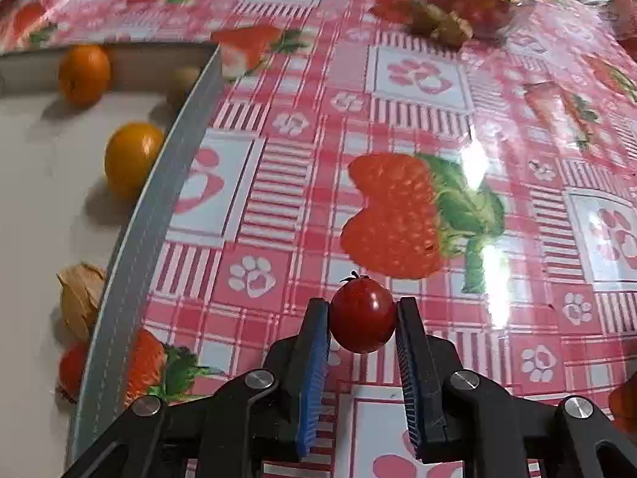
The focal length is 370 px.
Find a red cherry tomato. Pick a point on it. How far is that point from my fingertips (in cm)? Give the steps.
Where the fingertips would meet: pixel (362, 310), depth ~ 13.1 cm
Red cherry tomato: pixel (362, 323), depth ~ 11.0 cm
Forward = object depth - fingertip depth = 11.0 - 13.1 = -2.1 cm
Right of the fingertips ~ 0.0 cm
Down from the fingertips ~ -0.1 cm
Total distance = sqrt(forward**2 + right**2 + down**2) = sqrt((-2.1)**2 + 0.0**2 + (-0.1)**2) = 2.1 cm
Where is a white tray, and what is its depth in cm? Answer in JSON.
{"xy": [160, 192], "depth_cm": 13.8}
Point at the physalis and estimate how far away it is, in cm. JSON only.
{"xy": [81, 299], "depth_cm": 10.2}
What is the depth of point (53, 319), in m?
0.114
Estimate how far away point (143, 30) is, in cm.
25.0
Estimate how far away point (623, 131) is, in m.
0.279
